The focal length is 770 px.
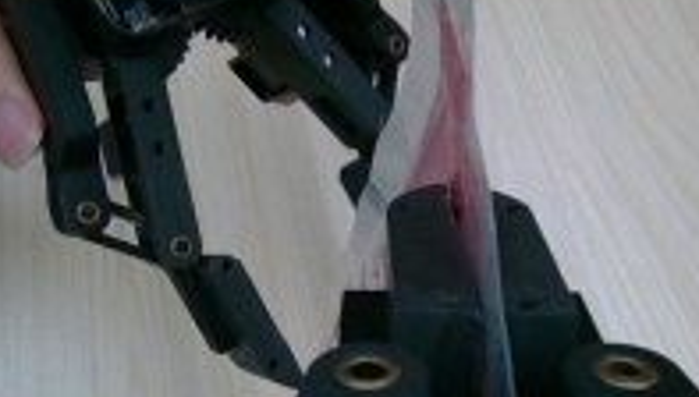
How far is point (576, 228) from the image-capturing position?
37.7 centimetres

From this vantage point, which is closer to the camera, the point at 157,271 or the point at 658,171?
the point at 157,271

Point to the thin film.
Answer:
[441,44]

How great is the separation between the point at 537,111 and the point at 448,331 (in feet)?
1.139

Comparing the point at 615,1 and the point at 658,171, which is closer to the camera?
the point at 658,171

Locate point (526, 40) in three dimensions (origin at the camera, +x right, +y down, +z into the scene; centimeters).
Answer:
(10.0, -8.9, 43.0)

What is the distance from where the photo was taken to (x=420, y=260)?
87 millimetres

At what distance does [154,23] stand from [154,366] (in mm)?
189

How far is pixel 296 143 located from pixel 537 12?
0.543 feet

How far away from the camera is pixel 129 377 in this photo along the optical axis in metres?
0.327

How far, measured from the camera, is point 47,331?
33.4cm

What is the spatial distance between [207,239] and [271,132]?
6.5 centimetres

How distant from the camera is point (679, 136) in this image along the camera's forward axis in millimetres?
407

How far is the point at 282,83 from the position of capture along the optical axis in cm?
21.9

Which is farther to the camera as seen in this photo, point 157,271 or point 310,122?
point 310,122

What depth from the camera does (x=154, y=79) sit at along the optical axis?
0.607ft

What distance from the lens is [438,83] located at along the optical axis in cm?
10.8

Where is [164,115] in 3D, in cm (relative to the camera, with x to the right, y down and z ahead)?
(-4.3, -2.0, 18.4)
